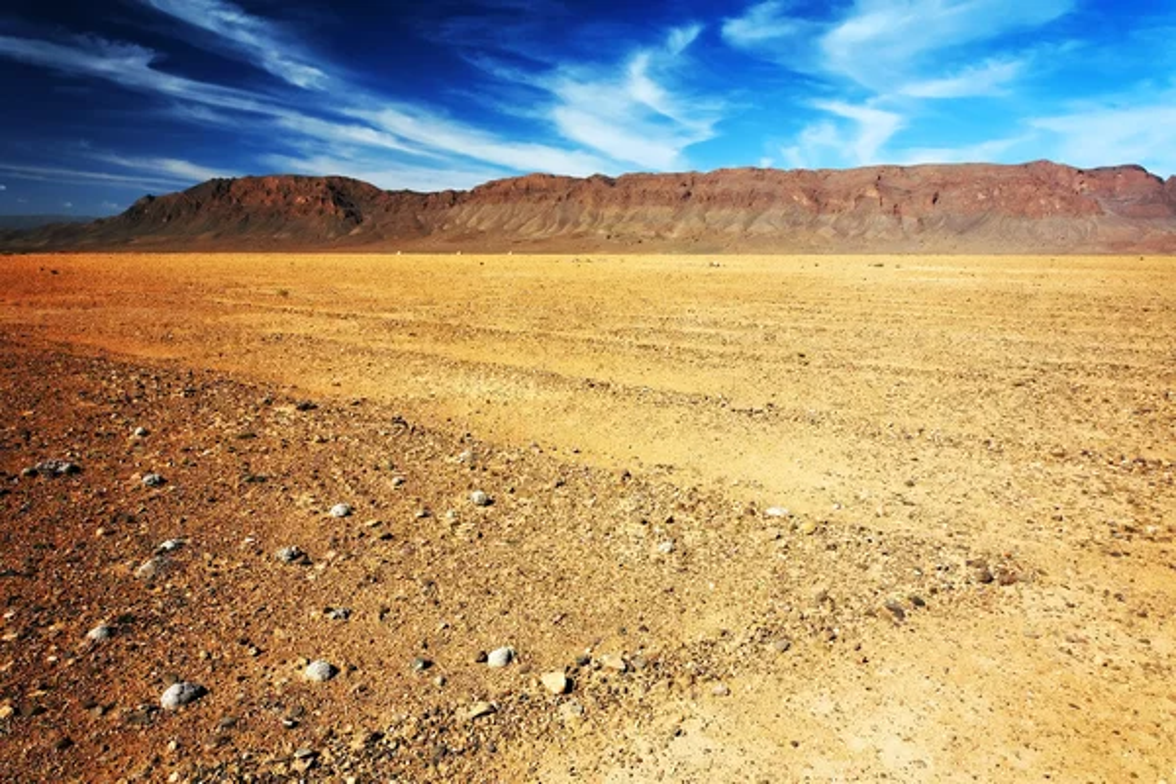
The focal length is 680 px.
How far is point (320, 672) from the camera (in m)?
3.60
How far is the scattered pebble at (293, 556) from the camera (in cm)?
476.6
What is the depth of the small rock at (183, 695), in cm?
335.9
